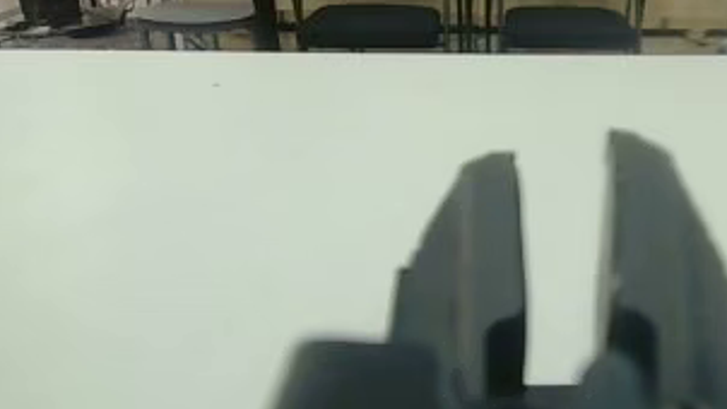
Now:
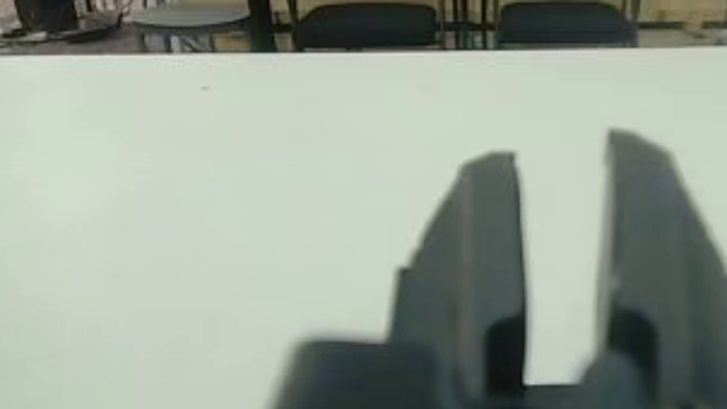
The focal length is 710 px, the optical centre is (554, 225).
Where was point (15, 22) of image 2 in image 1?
[19, 16]
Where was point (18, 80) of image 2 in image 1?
[23, 74]
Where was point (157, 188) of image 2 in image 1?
[167, 183]
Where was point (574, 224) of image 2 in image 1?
[582, 227]
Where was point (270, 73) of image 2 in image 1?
[277, 72]
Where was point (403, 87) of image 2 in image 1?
[411, 88]
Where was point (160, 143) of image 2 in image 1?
[169, 138]
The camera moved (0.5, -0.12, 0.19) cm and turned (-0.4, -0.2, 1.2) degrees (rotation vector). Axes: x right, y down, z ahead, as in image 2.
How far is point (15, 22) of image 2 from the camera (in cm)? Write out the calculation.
Match in image 1: (19, 16)
Lens distortion: small
Corrected for the turn = (19, 16) rotated by (0.4, 0.2, -1.2) degrees = (17, 22)
Shift in x = 17 - 15 = 2 px, too small to triangulate
Depth: about 307.8 cm
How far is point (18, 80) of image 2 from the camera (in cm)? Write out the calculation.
Match in image 1: (23, 74)
Lens distortion: small
Corrected for the turn = (23, 74) rotated by (0.4, 0.2, -1.2) degrees = (23, 80)
Shift in x = 23 - 18 = 5 px, too small to triangulate
Depth: about 56.9 cm
